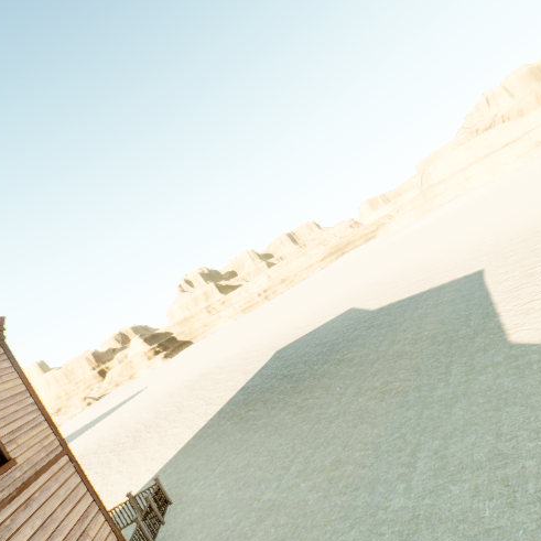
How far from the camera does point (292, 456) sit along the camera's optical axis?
9830 mm

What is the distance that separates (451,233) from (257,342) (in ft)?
74.6

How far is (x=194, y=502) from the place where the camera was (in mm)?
10239

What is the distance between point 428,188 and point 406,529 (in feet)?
278

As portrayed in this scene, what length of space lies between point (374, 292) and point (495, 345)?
17811mm

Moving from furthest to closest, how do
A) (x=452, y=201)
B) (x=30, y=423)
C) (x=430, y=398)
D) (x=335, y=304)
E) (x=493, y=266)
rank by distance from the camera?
(x=452, y=201)
(x=335, y=304)
(x=493, y=266)
(x=430, y=398)
(x=30, y=423)

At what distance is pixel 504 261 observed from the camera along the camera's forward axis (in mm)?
17182

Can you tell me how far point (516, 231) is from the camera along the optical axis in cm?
2176

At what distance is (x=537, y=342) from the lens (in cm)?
894

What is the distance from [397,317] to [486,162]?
70796 millimetres

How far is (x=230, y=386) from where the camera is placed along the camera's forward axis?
901 inches

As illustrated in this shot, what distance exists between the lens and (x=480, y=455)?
6.28m

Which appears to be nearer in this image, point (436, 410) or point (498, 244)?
point (436, 410)

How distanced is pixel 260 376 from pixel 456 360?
13.1 meters

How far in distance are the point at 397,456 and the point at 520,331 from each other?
5.52 m

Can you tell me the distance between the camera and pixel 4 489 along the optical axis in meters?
5.99

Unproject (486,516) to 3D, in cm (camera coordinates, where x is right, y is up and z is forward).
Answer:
(330, -378, 508)

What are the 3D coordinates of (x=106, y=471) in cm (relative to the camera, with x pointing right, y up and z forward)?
(-927, -1142, 1909)

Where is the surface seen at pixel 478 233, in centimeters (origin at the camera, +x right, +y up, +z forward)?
(1647, 278, 2810)

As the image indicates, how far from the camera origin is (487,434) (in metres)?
6.70

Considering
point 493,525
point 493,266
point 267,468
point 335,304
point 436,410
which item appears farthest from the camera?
point 335,304

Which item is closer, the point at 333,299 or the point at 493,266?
the point at 493,266

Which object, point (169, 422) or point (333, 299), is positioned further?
point (333, 299)
